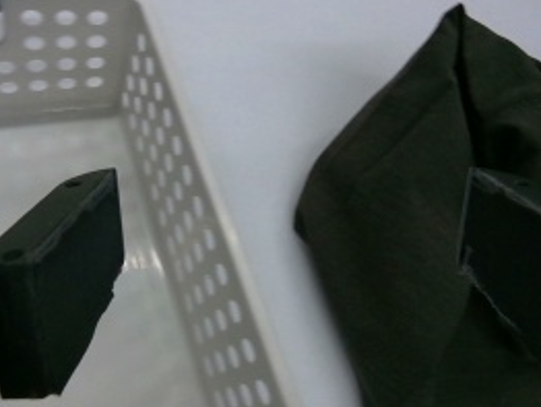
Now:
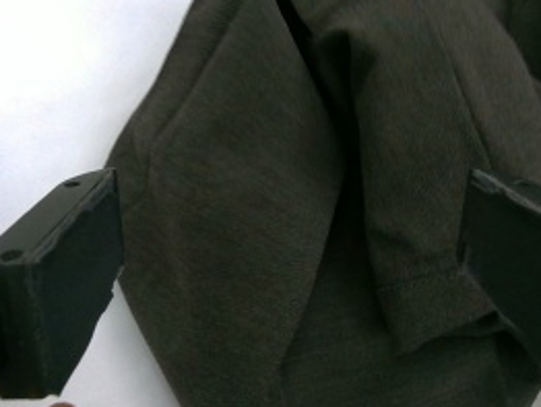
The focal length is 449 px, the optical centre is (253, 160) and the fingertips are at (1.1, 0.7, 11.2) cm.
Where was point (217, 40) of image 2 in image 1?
[420, 115]
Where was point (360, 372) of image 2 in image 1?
[482, 372]
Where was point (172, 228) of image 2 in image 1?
[373, 241]
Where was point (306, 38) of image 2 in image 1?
[478, 123]
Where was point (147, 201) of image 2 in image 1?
[344, 217]
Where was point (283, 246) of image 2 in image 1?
[451, 269]
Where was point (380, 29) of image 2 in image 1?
out of view
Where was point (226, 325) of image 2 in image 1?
[411, 314]
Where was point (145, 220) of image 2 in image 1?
[343, 231]
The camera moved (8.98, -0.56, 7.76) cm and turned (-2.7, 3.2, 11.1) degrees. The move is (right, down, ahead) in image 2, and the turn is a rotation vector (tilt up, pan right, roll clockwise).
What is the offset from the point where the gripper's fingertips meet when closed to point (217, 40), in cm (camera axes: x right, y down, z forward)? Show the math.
Match in image 1: (420, 115)
Lens distortion: small
Without the rotation = (420, 115) rotated by (2.7, -3.2, -11.1) degrees = (380, 66)
Parallax in x = 380 - 217 = 163 px
Pixels from centre = 380 - 253 = 127 px
Depth = (focal length * move right - pixels from centre * move ahead) / parallax = (449 * 8.98 - 127 * 7.76) / 163 = (4032.02 - 985.52) / 163 = 3046.5 / 163 = 18.7 cm
Right of the camera = (x - centre x) * depth / focal length = (217 - 253) * 18.7 / 449 = -1.5 cm
Down from the camera = (y - centre y) * depth / focal length = (40 - 160) * 18.7 / 449 = -5.0 cm
Offset = (right, down, depth) - fingertips = (-1.5, -5.0, 18.7) - (1.1, 0.7, 11.2) = (-2.6, -5.7, 7.5) cm
Is that point where the fingertips would close? no
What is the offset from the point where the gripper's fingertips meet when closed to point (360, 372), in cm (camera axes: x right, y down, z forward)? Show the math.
Match in image 1: (482, 372)
Lens distortion: small
Without the rotation = (482, 372) rotated by (2.7, -3.2, -11.1) degrees = (480, 298)
Parallax in x = 480 - 360 = 120 px
Pixels from centre = 480 - 253 = 227 px
Depth = (focal length * move right - pixels from centre * move ahead) / parallax = (449 * 8.98 - 227 * 7.76) / 120 = (4032.02 - 1761.52) / 120 = 2270.5 / 120 = 18.9 cm
Right of the camera = (x - centre x) * depth / focal length = (360 - 253) * 18.9 / 449 = 4.5 cm
Down from the camera = (y - centre y) * depth / focal length = (372 - 160) * 18.9 / 449 = 8.9 cm
Offset = (right, down, depth) - fingertips = (4.5, 8.9, 18.9) - (1.1, 0.7, 11.2) = (3.4, 8.2, 7.7) cm
Is that point where the fingertips would close? no
